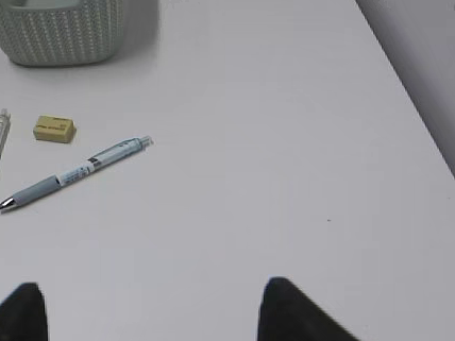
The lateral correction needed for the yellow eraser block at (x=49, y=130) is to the left.
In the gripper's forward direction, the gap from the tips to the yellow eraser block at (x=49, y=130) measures 35.5 cm.
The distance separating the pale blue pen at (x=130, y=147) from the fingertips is 34.2 cm.
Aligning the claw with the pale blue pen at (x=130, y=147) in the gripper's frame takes 1.5 cm left and 6.3 cm down.
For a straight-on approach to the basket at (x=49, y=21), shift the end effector 8.8 cm left and 3.3 cm up.
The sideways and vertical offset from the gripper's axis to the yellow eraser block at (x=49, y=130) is 8.7 cm left and 5.3 cm down.
